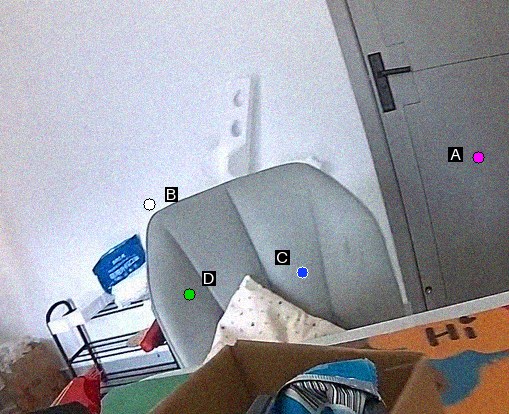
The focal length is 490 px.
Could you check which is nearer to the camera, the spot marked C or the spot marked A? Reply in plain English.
When the spot marked C and the spot marked A are compared by distance to the camera, the closer is the spot marked C.
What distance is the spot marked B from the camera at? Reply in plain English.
The camera is separated from the spot marked B by 6.9 feet.
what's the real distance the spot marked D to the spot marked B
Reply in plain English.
From the spot marked D to the spot marked B it is 4.2 feet.
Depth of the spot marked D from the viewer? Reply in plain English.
The depth of the spot marked D is 2.9 feet.
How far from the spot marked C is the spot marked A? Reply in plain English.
Between the spot marked A and the spot marked C, the distance is 3.8 feet.
